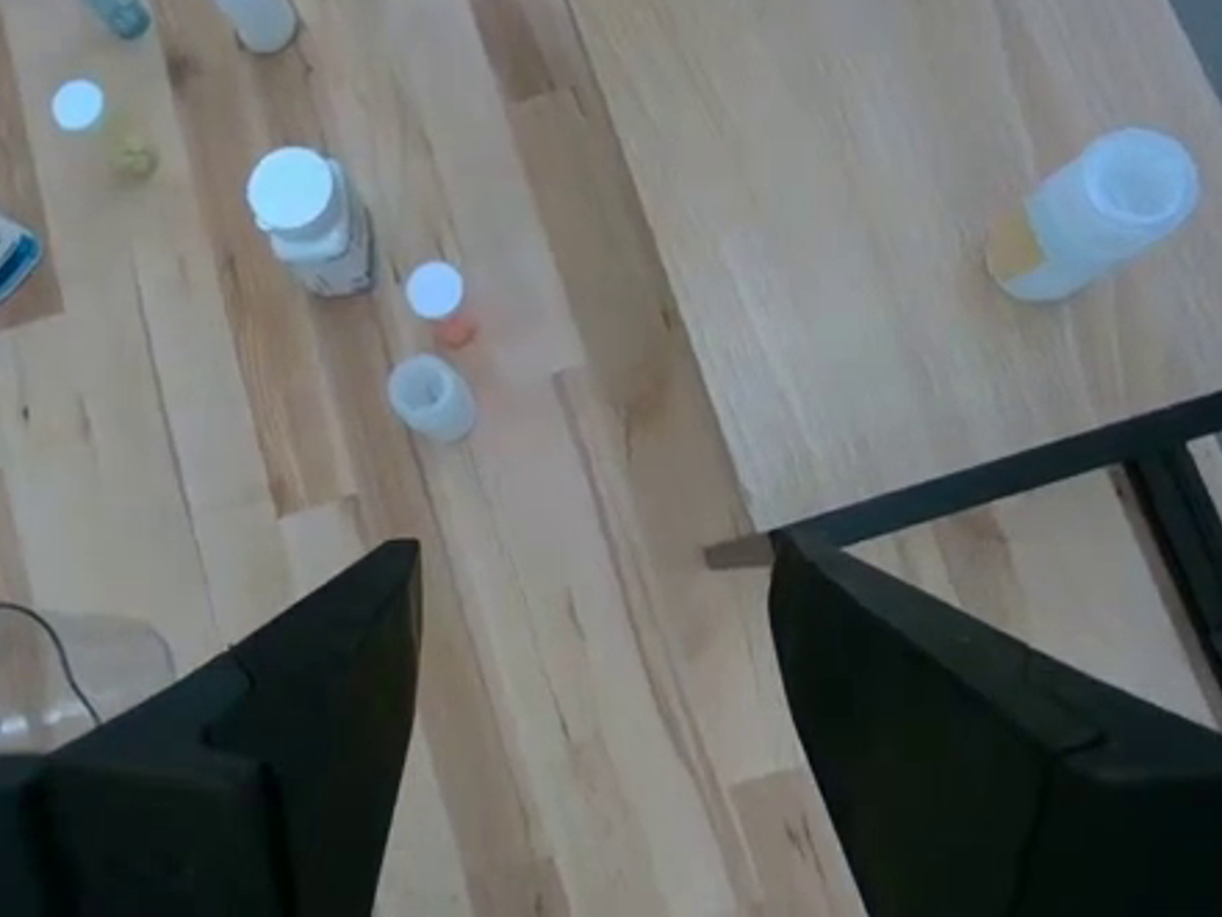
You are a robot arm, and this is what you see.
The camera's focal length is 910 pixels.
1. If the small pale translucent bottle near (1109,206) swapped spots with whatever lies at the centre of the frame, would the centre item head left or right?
right
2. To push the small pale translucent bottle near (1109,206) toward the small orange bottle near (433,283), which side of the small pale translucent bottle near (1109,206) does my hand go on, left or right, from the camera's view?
right
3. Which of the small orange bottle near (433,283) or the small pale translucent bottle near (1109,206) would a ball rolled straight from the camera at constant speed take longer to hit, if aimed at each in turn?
the small orange bottle
